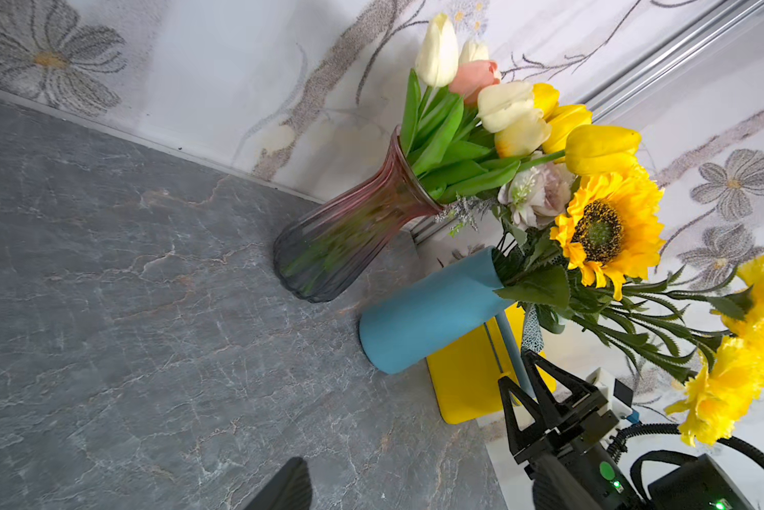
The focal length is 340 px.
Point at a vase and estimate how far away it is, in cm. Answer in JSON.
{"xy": [329, 244], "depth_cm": 37.7}
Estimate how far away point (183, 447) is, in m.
0.267
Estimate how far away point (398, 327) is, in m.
0.441
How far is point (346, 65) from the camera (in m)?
0.398
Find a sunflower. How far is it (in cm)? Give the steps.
Location: (609, 227)
Edges: (579, 187), (648, 267)
Size in pixels = √((648 - 579)² + (267 - 187)²) = 106 px
Actual size ≈ 8.5 cm
Distance = focal length × actual size / size in pixels = 340 × 8.5 / 106 = 27.3 cm
